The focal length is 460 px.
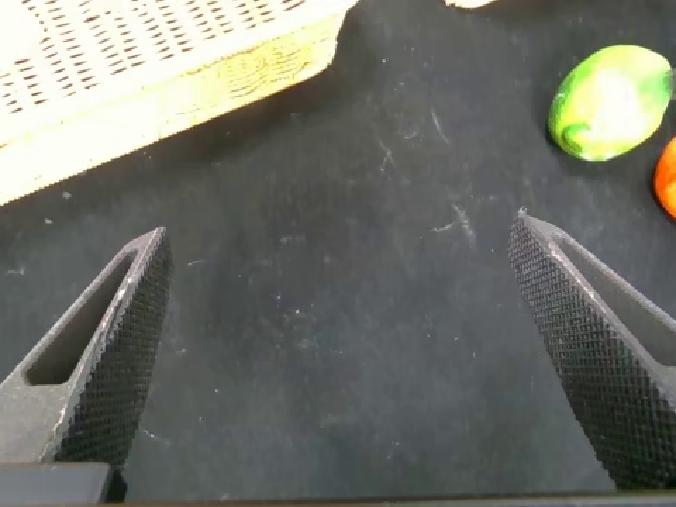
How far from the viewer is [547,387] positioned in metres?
0.294

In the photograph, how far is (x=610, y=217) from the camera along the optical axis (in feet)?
1.093

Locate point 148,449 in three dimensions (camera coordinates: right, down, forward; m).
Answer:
(-0.101, 0.105, 0.234)

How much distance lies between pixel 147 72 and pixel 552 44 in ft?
0.980

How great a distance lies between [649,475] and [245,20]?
0.295 meters

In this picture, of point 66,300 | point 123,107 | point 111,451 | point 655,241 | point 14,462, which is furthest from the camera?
point 655,241

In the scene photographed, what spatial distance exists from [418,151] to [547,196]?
96mm

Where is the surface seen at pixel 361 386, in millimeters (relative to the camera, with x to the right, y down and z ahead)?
(13, 77, 264)

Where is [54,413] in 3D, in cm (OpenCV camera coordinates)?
(-4.5, 2.5, 6.8)

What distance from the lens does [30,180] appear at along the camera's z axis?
0.748 feet

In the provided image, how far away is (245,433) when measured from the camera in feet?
0.809

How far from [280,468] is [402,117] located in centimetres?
22.8

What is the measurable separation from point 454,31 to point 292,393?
0.272 meters

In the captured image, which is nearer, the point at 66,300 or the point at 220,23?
the point at 66,300

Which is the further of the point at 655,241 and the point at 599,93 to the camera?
the point at 655,241

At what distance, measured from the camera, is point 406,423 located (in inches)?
10.49

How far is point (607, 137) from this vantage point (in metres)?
0.290

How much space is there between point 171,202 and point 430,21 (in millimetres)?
222

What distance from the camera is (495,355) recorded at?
289 mm

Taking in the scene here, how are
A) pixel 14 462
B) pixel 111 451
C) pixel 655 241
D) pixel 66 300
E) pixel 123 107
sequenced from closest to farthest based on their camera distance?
pixel 14 462 → pixel 111 451 → pixel 123 107 → pixel 66 300 → pixel 655 241

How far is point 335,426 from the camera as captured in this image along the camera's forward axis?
258 millimetres

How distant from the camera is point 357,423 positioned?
0.260 m

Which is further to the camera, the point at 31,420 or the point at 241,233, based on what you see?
the point at 241,233
